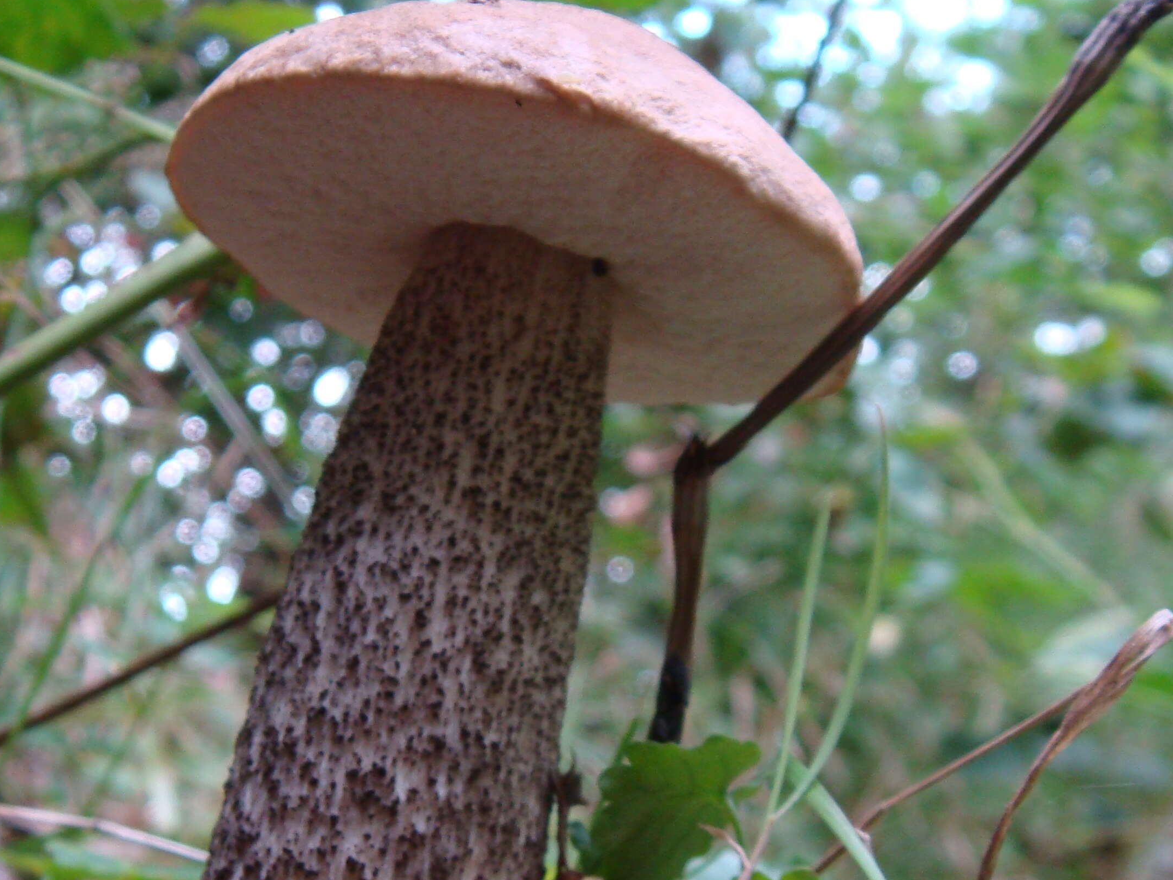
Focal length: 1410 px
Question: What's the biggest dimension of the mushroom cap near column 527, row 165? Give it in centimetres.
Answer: approx. 8.3 cm

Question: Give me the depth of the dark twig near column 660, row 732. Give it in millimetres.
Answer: approx. 186 mm

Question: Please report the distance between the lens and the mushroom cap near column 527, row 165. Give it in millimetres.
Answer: approx. 170 mm

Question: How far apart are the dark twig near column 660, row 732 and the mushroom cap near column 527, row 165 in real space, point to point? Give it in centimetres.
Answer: approx. 7.4 cm

